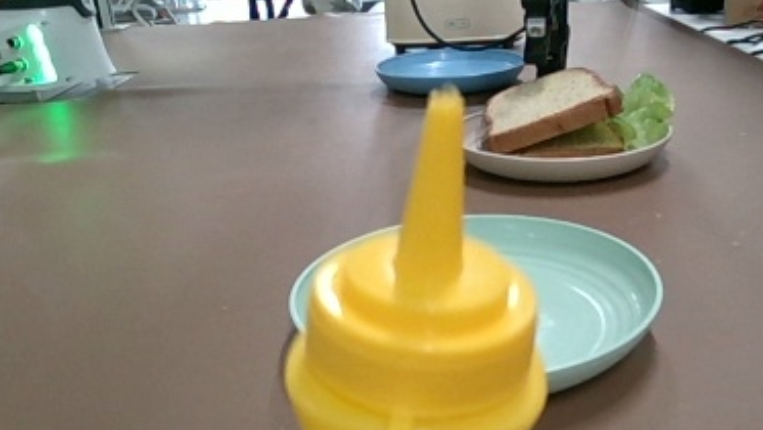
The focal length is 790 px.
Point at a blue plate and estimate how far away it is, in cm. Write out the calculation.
Pixel: (449, 70)
Edge pixels: (377, 72), (522, 67)
Apparent span = sqrt((522 - 377)^2 + (72 - 67)^2) = 145 px
True span ≈ 19.6 cm
Depth = focal length * true span / apparent span = 790 * 19.6 / 145 = 106.8 cm
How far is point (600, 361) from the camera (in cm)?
35.5
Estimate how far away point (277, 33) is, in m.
1.564
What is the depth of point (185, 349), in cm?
43.0
